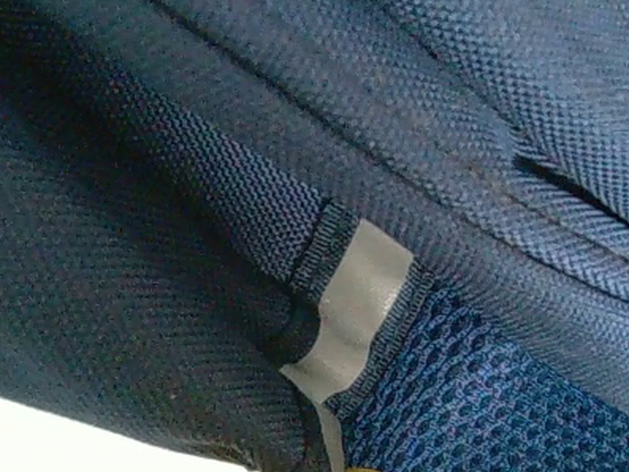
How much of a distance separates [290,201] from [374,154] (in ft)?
0.049

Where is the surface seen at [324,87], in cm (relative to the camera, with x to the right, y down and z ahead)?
(0.1, -1.6, 6.6)

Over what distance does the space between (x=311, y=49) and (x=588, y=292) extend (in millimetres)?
47

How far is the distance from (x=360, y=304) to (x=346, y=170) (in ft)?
0.079

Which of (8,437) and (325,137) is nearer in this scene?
(325,137)

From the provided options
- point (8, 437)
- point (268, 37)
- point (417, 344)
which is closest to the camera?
point (268, 37)

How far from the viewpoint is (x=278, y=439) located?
0.072 meters

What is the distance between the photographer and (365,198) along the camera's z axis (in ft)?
0.241

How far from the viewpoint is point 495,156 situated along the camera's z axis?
75mm

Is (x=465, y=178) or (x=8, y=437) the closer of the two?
(x=465, y=178)

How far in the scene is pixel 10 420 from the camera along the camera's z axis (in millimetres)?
114

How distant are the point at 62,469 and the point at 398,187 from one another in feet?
0.301

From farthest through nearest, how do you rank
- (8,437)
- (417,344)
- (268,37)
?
(8,437) → (417,344) → (268,37)

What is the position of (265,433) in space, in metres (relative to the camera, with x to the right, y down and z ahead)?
(-0.006, 0.023, 0.071)

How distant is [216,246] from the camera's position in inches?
3.19

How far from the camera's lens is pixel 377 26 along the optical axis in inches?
2.67

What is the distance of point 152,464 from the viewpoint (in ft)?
0.423

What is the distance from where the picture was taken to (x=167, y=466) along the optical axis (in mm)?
130

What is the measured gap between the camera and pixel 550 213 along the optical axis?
78 millimetres

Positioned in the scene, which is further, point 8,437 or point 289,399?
point 8,437

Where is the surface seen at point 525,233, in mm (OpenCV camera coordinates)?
(26, 0, 76)
